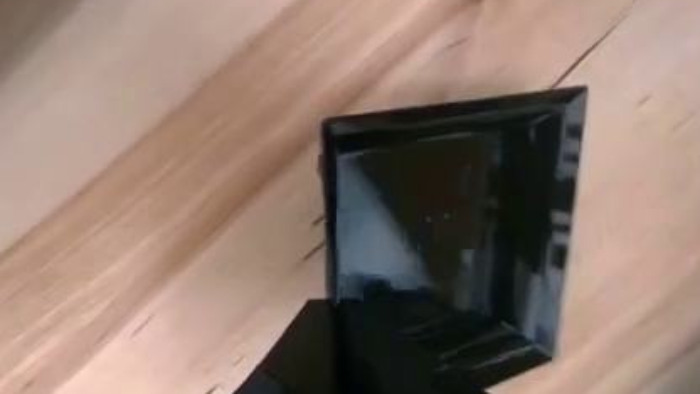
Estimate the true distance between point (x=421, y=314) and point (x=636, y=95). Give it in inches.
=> 2.8 inches
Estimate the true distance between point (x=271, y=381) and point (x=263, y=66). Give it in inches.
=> 2.6 inches
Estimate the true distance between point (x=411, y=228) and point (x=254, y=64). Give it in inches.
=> 1.9 inches
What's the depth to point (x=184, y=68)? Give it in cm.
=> 10.6 centimeters
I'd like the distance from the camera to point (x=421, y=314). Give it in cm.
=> 12.7 centimeters
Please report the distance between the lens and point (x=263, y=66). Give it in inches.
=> 4.3 inches
